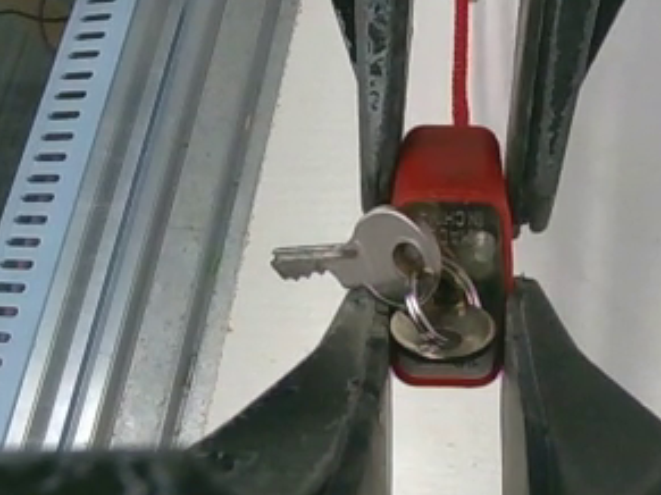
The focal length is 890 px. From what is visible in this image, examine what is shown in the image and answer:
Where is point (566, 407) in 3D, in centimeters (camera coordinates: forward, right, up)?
(8.9, 2.4, -1.6)

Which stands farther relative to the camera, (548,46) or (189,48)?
(189,48)

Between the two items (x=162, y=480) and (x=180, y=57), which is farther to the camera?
(x=180, y=57)

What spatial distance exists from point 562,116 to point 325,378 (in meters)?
0.061

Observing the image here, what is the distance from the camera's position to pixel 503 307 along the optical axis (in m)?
0.128

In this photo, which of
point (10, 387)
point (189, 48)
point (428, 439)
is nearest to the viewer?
point (428, 439)

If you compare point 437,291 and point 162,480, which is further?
point 437,291

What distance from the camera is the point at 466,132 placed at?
0.482 feet

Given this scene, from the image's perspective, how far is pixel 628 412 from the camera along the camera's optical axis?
87 mm

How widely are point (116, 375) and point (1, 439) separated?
0.054 metres

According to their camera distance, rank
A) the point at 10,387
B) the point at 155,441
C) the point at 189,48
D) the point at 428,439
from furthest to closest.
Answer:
the point at 189,48
the point at 10,387
the point at 155,441
the point at 428,439

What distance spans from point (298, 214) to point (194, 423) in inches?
3.66

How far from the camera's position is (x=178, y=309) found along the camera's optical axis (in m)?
0.385

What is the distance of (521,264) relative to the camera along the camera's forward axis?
13.14 inches

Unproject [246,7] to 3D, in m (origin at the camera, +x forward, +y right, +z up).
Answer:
(0.432, -0.040, 0.116)

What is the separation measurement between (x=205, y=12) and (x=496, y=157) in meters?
0.327

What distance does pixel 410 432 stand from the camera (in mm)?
327

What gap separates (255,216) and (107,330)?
0.258ft

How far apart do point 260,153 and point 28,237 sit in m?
0.116

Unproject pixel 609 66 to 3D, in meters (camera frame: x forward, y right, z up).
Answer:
(0.349, 0.115, 0.074)

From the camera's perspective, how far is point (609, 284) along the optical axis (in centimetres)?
31.8

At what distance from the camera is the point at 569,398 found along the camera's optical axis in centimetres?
9.1

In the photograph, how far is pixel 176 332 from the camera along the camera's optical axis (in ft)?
1.250
